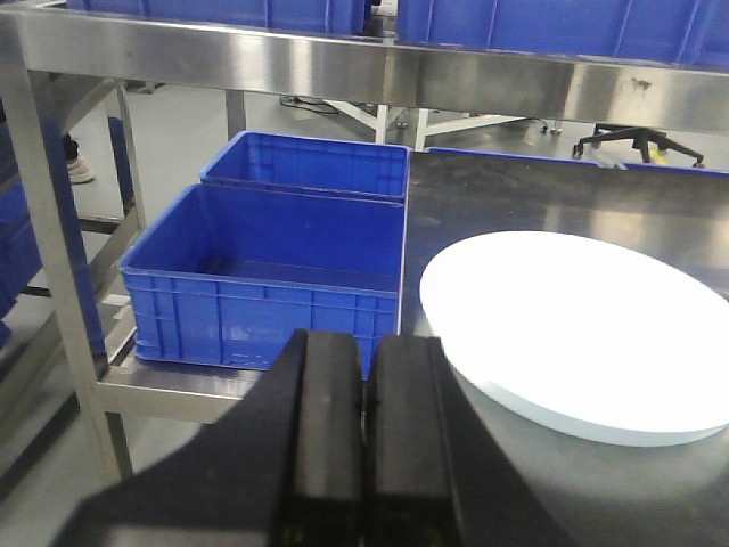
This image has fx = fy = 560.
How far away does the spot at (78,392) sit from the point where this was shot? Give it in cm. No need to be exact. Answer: 85cm
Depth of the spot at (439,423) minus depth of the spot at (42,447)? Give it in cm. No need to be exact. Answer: -115cm
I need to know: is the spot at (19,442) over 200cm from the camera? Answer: no
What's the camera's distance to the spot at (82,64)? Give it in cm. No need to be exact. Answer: 59cm
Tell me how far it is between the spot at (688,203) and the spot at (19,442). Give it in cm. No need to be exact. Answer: 134cm
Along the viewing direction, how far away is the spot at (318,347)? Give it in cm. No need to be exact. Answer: 11cm
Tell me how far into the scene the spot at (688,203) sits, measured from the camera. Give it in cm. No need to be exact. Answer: 52cm
